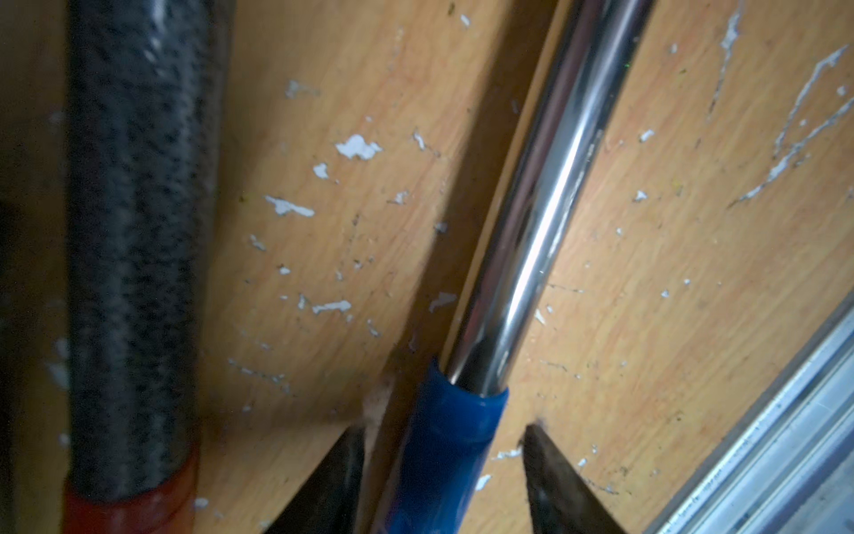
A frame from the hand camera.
1. how far is the blue grip off the gripper centerline, left or right in cm?
Right 0.5 cm.
